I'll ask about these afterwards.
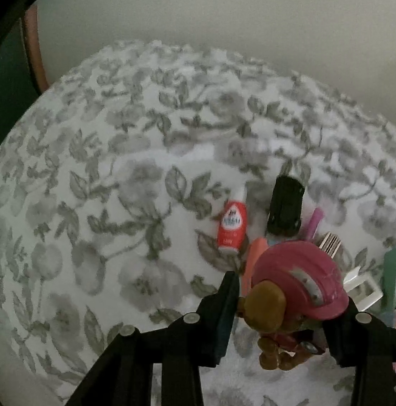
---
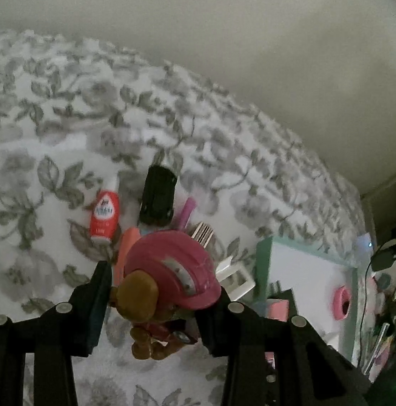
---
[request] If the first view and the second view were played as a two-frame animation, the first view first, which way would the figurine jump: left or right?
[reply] left
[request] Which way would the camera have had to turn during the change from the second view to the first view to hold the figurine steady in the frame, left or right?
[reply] right
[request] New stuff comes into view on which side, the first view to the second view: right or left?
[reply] right
